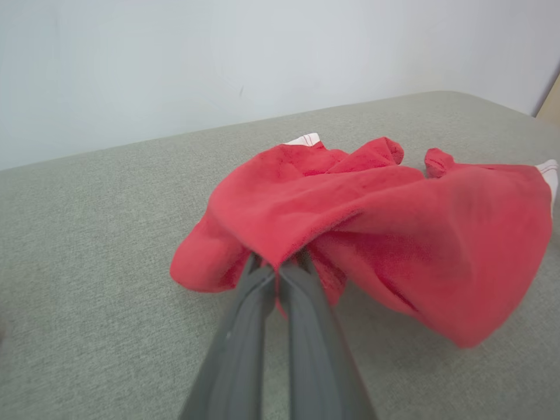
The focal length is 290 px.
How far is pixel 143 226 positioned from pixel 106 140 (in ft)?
1.248

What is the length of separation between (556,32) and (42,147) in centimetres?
152.4

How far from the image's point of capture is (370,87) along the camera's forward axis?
72.9cm

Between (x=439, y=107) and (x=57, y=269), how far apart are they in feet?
1.845

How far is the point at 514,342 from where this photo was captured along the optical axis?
0.181 m

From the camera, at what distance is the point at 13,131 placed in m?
0.446

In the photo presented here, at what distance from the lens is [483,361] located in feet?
0.560

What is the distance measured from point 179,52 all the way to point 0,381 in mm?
521

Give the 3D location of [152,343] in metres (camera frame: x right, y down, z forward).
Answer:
(-0.078, 0.082, 0.165)

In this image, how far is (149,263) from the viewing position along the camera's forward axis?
0.208 m

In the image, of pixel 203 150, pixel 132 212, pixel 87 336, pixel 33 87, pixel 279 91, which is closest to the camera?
pixel 87 336

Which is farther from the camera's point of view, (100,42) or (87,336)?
(100,42)

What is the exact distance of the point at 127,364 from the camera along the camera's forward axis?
0.156 meters

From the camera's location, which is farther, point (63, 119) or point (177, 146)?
point (63, 119)

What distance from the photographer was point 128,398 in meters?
0.143

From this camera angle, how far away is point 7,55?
396 mm

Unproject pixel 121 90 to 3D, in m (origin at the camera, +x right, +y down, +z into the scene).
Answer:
(-0.278, -0.211, 0.491)
